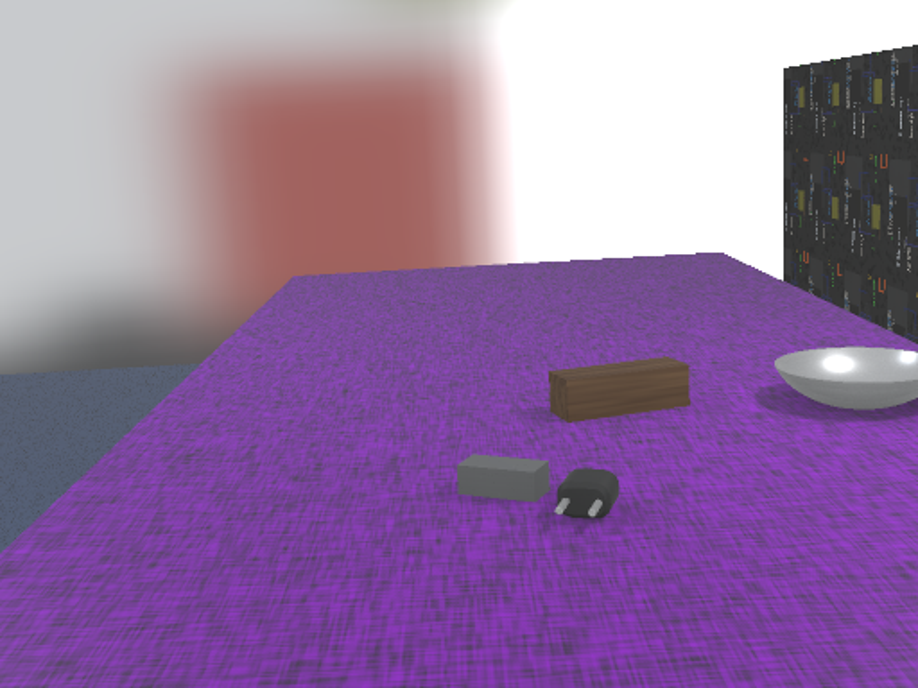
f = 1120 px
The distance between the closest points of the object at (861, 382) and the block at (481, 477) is 24.6 cm.
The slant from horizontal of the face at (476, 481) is 90 degrees.
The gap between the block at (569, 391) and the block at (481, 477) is 15.1 cm.
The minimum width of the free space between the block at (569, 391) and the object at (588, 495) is 17.9 cm.
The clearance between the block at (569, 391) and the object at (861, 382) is 6.6 cm.
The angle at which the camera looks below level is 11 degrees.
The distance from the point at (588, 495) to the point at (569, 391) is 21.4 cm.
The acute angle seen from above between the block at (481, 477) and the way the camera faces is 63 degrees.
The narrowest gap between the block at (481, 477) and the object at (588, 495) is 1.9 cm.
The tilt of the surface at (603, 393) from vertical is 0 degrees.
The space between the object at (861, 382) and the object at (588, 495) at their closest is 23.8 cm.
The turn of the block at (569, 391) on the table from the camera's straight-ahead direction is 73 degrees.
